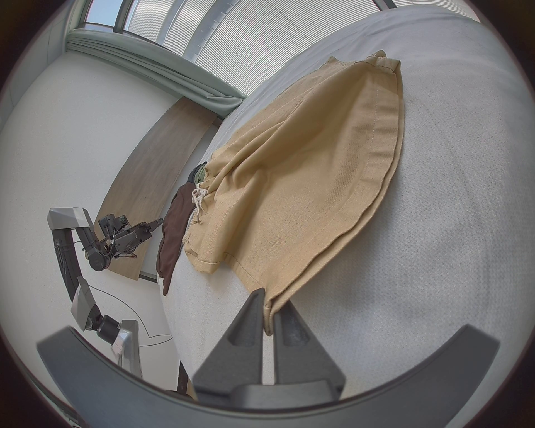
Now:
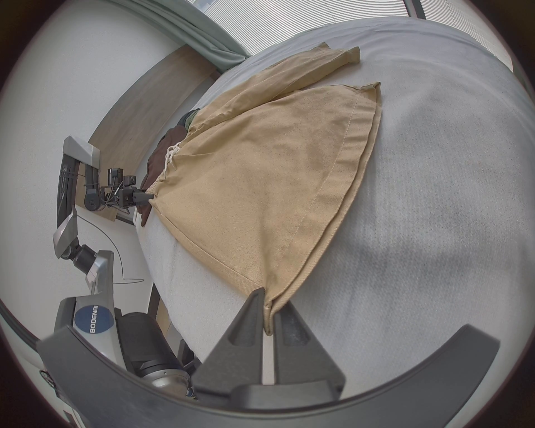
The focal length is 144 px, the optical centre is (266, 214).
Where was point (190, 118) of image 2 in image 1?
[198, 174]
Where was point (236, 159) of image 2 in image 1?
[261, 258]
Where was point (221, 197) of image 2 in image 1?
hidden
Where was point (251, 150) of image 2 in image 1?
[283, 248]
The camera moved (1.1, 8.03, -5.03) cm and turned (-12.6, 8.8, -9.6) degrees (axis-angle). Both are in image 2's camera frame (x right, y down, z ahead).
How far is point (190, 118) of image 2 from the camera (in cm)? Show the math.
Match in image 1: (198, 174)
Lens distortion: too large to triangulate
Depth by eye ≈ 46.0 cm
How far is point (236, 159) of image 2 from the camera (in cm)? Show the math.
Match in image 1: (261, 258)
Lens distortion: small
With the camera's turn undone = (261, 258) rotated by (12.6, -8.8, 9.6) degrees = (235, 222)
Shift in y = 222 - 159 = 63 px
Pixels from centre = 222 - 214 = 8 px
Depth = (focal length * move down - pixels from centre * move ahead) / shift = (144 * 8.03 - 8 * (-5.03)) / 63 = (1156.32 - (-40.24)) / 63 = 1196.56 / 63 = 19.0 cm
